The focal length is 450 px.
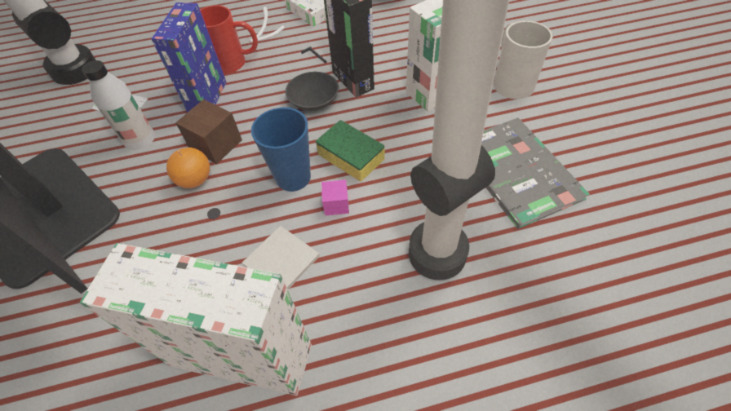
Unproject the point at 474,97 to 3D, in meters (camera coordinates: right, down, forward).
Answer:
(0.088, -0.087, 0.359)

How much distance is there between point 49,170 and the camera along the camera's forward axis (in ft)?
2.352

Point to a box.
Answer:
[189,55]

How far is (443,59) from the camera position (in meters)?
0.346

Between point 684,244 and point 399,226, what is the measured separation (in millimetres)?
387

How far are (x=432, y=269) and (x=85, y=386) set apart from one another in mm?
441

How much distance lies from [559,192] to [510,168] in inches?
3.05

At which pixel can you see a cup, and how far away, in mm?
(289,156), 609 mm

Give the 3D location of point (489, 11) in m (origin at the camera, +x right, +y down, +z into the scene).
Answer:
(0.083, -0.131, 0.302)

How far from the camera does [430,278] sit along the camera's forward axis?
1.927 ft

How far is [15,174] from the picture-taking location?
597 mm

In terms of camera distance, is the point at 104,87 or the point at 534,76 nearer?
the point at 104,87

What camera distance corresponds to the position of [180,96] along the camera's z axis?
0.750 meters

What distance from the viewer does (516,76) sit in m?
0.745

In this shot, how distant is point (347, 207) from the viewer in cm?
64.5

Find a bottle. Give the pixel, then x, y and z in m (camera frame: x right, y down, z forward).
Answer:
(118, 107), at (-0.375, -0.149, 0.679)

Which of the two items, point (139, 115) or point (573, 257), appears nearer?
point (573, 257)

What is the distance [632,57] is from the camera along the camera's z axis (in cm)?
83.4

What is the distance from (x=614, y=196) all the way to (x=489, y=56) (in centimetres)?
43.6

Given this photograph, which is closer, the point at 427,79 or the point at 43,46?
the point at 427,79
